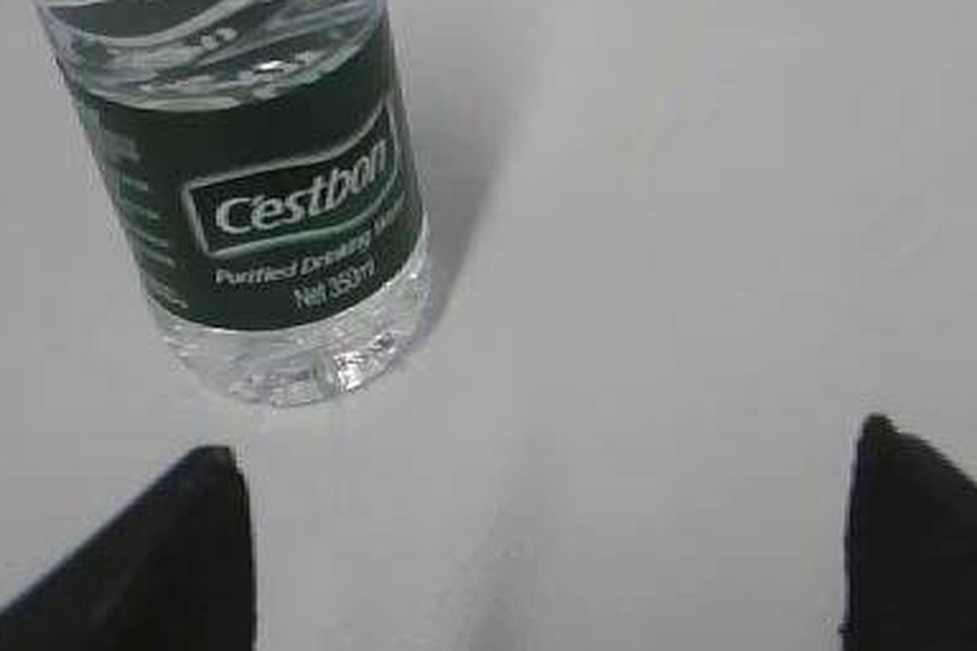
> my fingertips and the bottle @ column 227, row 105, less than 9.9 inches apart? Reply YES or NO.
YES
